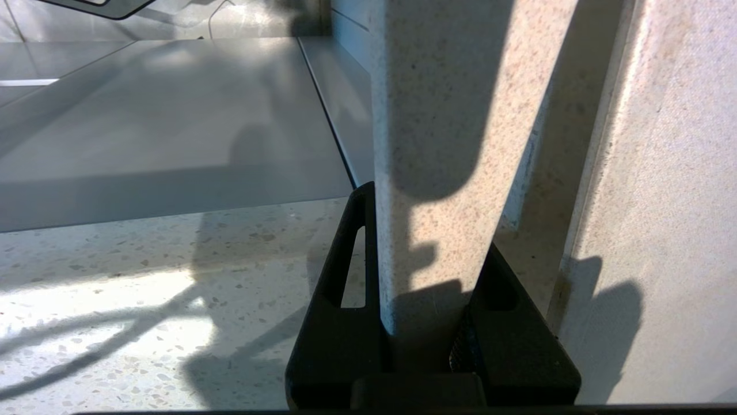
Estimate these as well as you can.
**Pixel (206,226) — depth?**
Close to 140 mm.

**At what distance from the camera does pixel (284,321) appear?**
Its depth is about 145 mm.

**Depth reading at pixel (232,306)?**
Looks like 137 mm.

**For this image, determine the depth of pixel (24,282).**
118 mm from the camera.

**For this image, determine the depth of pixel (146,362).**
Estimated at 142 mm.

